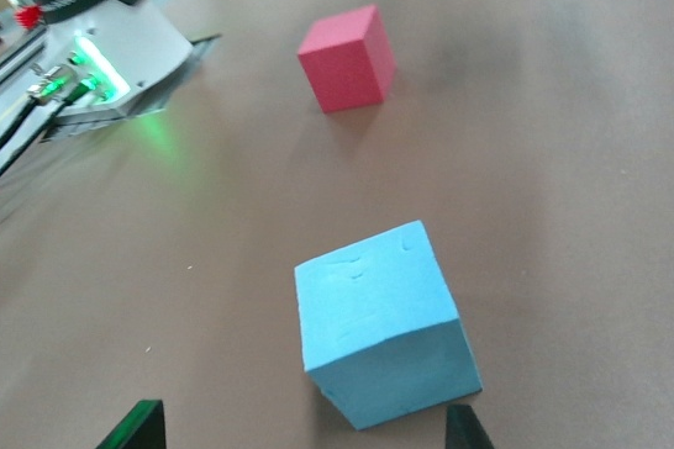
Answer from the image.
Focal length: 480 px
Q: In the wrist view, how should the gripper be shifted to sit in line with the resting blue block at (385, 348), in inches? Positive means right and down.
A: 1.1, -0.6
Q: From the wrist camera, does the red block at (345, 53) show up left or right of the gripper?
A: right
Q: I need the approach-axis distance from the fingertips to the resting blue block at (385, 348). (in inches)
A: 0.9
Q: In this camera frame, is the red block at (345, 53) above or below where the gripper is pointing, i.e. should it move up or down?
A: up
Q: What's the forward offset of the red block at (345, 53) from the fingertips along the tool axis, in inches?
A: 9.7
